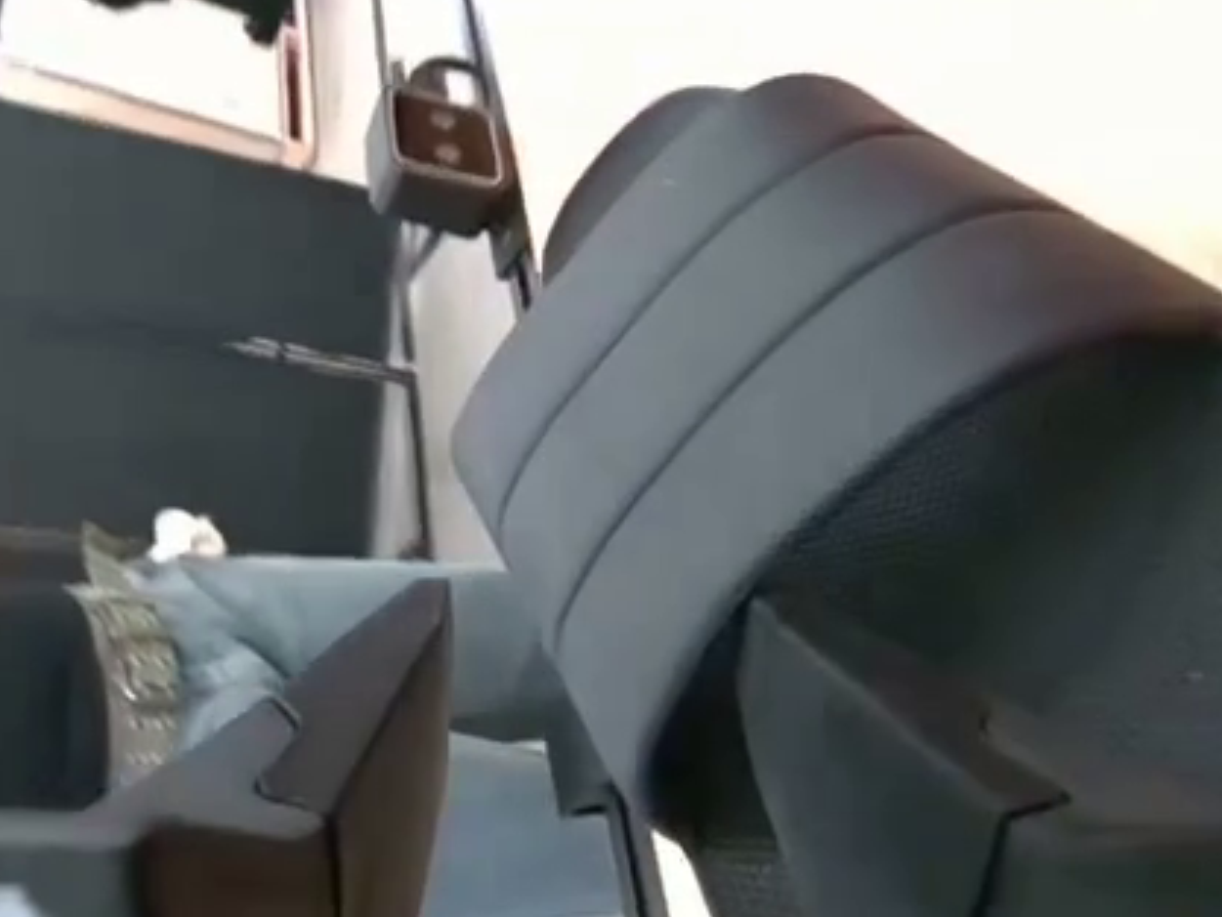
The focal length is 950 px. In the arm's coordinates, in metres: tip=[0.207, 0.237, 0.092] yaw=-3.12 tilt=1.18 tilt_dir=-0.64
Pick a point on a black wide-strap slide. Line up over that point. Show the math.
Black wide-strap slide: at (959, 525)
Where the gripper would land: (651, 617)
Offset right in the image ≈ 0.013 m
Offset up in the image ≈ 0.013 m
Image right, in the arm's axes = (cos(yaw), sin(yaw)) = (cos(-3.12), sin(-3.12)) = (-1.000, -0.022)
Image up, in the arm's axes = (-sin(yaw), cos(yaw)) = (0.022, -1.000)
Move = offset right × image right + offset up × image up = 0.013 × (-1.000, -0.022) + 0.013 × (0.022, -1.000) = (-0.013, -0.013) m
Goal = tip + move = (0.207, 0.237) + (-0.013, -0.013) = (0.194, 0.224) m
Length of the move = √((-0.013)² + (-0.013)²) = 0.018 m
Already lined up (within 0.02 m)? 0.018 < 0.02, so yes
